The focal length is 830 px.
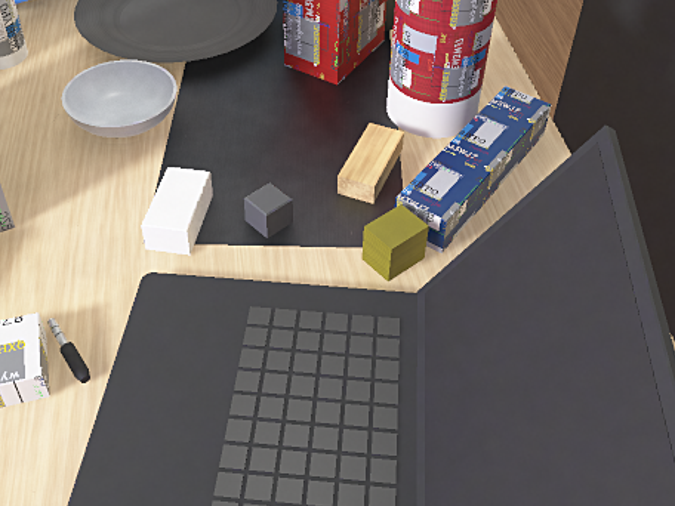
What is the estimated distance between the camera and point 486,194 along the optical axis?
71.0 cm

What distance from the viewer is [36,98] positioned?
0.807 meters

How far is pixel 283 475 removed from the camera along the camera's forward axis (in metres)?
0.530

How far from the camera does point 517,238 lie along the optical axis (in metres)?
0.542

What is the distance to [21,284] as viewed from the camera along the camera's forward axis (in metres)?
0.644

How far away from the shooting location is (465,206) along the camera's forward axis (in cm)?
67.5

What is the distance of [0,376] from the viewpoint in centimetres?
55.6

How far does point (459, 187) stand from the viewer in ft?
2.226
